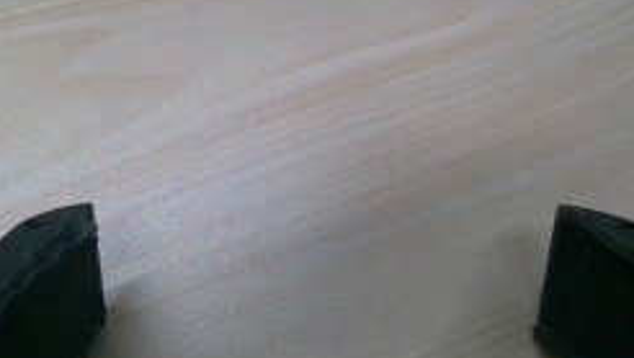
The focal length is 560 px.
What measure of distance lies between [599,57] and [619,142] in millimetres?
26

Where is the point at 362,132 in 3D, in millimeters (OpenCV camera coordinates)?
(10, -11, 134)

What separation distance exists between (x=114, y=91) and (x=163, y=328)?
0.059 metres

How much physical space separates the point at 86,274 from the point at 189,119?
0.176 ft

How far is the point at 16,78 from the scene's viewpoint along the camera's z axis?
0.130m

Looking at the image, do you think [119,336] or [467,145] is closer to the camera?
[119,336]

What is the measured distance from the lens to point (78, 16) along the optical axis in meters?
0.144

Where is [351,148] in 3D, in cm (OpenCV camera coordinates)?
(0.8, -0.7, 13.2)

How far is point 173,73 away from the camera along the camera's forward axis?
135 millimetres

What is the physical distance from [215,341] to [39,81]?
0.250ft

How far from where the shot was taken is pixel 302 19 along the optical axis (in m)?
0.148

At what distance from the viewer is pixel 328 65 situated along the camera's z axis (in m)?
0.141

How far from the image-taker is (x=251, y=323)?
108 mm

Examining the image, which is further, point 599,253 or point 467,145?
point 467,145

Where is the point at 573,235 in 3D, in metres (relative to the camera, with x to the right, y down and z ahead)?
(0.040, 0.009, 0.090)

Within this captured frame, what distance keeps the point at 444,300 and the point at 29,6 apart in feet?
0.419

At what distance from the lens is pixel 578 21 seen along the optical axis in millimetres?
157

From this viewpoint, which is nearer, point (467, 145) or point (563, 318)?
point (563, 318)

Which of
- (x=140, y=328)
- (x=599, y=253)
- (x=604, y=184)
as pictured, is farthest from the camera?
(x=604, y=184)

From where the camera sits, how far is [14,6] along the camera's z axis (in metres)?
0.144

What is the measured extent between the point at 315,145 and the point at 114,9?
0.067 meters

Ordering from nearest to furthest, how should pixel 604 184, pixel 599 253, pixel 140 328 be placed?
pixel 599 253, pixel 140 328, pixel 604 184

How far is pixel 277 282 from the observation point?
0.113 meters
